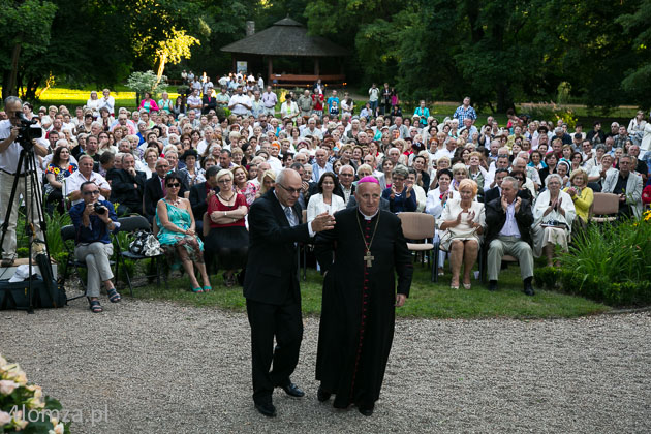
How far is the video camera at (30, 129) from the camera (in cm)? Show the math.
Opposite edges: (22, 112), (22, 147)
Physical size ≈ 37.0 cm
Apparent size = 147 - 112 = 35 px
Focal length ≈ 750 px
Distance = focal length × physical size / apparent size = 750 × 37.0 / 35 = 792.9 cm
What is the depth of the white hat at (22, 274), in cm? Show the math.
Opposite edges: (8, 280), (35, 268)
Physical size ≈ 32.9 cm
Apparent size = √((35 - 8)² + (280 - 268)²) = 30 px
Distance = focal length × physical size / apparent size = 750 × 32.9 / 30 = 822.5 cm
